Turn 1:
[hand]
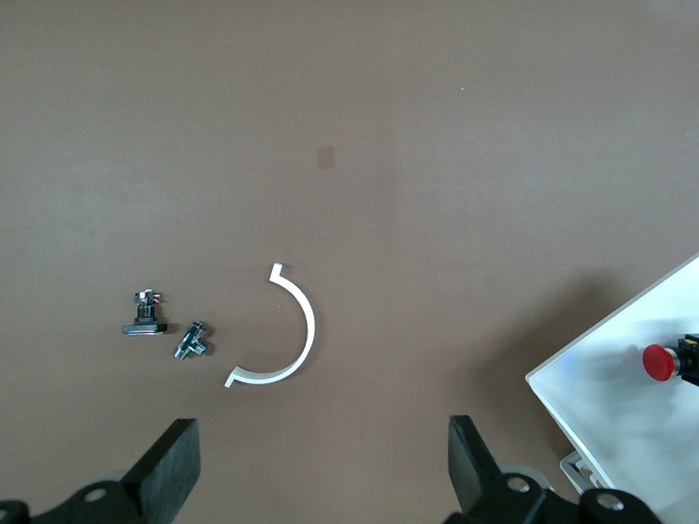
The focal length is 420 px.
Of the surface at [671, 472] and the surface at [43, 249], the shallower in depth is the surface at [671, 472].
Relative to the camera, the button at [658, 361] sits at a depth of 45.2 centimetres.
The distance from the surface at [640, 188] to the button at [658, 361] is 26.7 centimetres.
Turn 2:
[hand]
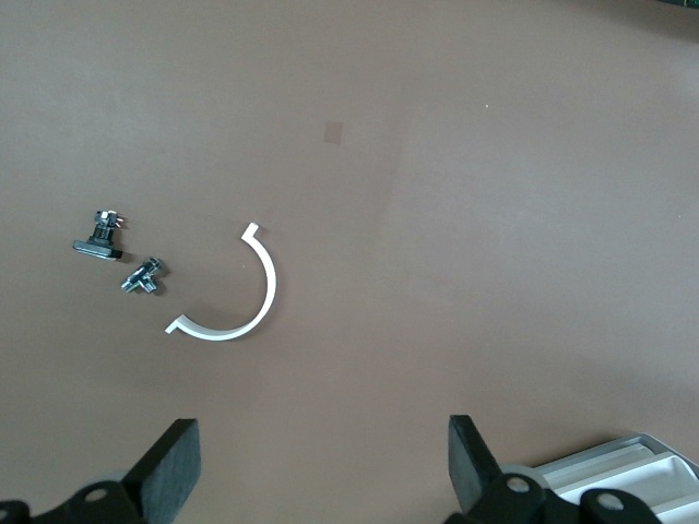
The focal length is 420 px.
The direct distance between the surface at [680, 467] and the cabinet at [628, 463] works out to 6.0 centimetres.
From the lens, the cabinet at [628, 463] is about 57.8 centimetres away.
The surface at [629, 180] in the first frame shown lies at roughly 59.2 centimetres from the camera.
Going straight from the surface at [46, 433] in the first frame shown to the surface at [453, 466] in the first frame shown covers 73.4 centimetres.
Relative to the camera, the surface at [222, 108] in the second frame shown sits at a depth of 57.1 centimetres.
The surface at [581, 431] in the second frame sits 63.2 centimetres from the camera.
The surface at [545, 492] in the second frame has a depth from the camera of 10.5 centimetres.
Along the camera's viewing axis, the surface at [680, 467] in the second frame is 53.3 centimetres out.
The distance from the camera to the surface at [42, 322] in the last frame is 59.7 centimetres.
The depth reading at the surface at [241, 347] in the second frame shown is 60.8 centimetres.
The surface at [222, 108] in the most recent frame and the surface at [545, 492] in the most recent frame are 58.4 centimetres apart.
